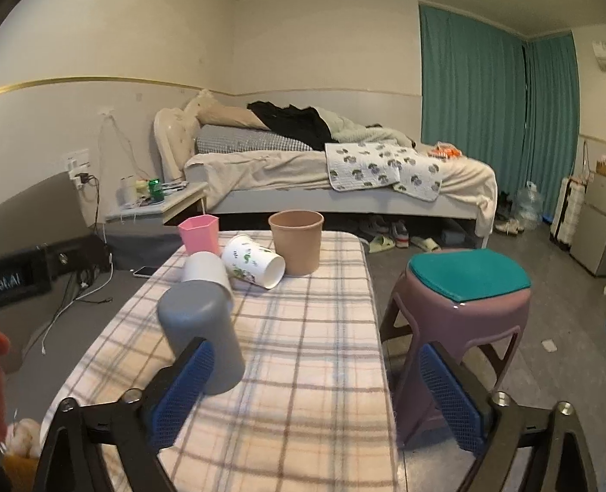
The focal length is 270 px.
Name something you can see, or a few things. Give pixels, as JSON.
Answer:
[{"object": "grey cup", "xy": [201, 334]}]

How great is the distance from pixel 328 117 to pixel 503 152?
2424mm

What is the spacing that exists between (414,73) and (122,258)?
308.7 centimetres

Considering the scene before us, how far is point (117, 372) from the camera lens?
0.239 m

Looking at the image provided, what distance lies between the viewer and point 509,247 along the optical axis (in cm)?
161.4

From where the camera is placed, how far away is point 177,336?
0.197 m

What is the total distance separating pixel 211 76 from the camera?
2.005m

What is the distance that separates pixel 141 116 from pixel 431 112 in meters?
2.783

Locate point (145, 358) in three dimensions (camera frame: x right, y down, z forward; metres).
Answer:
(-0.198, 0.133, 0.265)

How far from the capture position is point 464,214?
140.5cm

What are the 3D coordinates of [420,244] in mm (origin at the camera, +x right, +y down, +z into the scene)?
(757, -16, 1606)

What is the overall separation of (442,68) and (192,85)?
2.594 m

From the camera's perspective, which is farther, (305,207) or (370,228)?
(370,228)

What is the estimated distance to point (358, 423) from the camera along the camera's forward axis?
194 millimetres

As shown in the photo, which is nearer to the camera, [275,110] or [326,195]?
[326,195]

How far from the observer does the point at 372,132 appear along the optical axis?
1.683 metres

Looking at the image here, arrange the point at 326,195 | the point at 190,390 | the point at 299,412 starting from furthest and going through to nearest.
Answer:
the point at 326,195
the point at 299,412
the point at 190,390

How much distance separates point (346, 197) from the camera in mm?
1457
